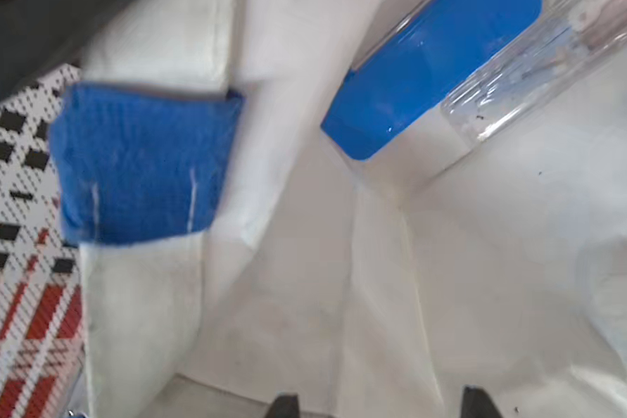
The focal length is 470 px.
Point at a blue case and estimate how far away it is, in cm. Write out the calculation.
Position in the image: (484, 8)
Edge pixels: (406, 28), (455, 86)
Span in the image = √((455 - 406)² + (86 - 28)²) = 76 px
Actual span ≈ 4.8 cm
Depth = focal length × actual span / span in the image = 470 × 4.8 / 76 = 29.7 cm
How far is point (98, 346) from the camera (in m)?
0.116
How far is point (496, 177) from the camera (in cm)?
31.6
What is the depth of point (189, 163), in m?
0.111
